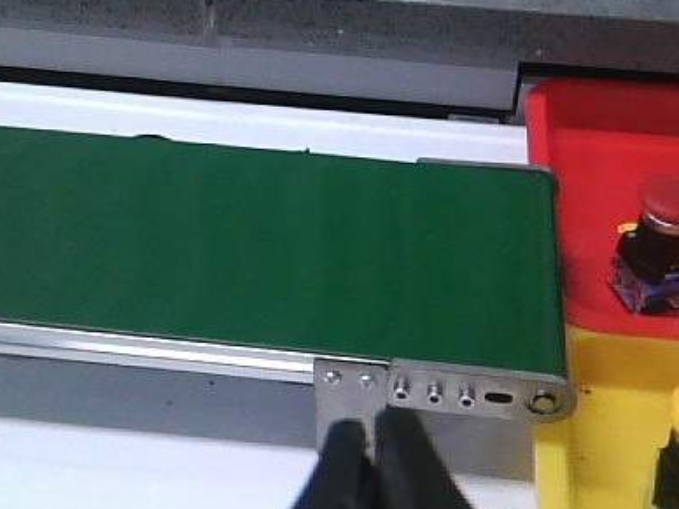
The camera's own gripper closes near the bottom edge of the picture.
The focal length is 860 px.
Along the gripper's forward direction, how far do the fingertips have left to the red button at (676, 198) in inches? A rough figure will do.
13

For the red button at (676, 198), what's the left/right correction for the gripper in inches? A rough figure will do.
right 6

